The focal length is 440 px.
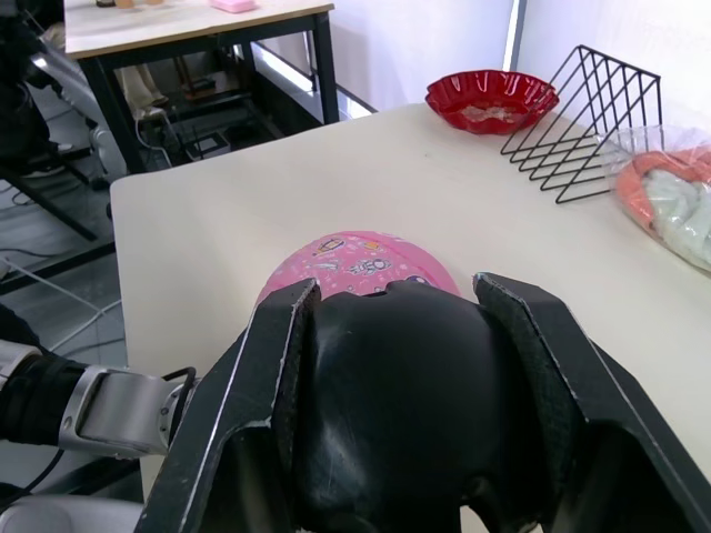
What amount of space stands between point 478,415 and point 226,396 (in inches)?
1.46

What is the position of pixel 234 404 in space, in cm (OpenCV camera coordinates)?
(-1.7, 2.0, 6.0)

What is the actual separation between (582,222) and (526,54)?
0.59 metres

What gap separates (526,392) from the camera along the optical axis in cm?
6.9

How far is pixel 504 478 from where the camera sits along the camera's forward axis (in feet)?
0.20

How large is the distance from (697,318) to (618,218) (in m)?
0.17

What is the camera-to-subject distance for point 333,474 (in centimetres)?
6.2

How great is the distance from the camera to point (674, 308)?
45.8 centimetres

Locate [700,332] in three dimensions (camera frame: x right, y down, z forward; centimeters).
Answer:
(35.0, 7.0, 43.4)

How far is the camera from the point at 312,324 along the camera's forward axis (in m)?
0.08

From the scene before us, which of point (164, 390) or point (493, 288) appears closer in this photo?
point (493, 288)

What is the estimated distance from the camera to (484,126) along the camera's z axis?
0.75 metres

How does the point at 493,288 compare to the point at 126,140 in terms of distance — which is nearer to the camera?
the point at 493,288

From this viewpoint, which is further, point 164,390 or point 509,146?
point 509,146

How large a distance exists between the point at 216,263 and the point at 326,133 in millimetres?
375

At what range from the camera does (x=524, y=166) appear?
0.69 meters

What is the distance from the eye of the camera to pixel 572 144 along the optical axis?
0.72 m
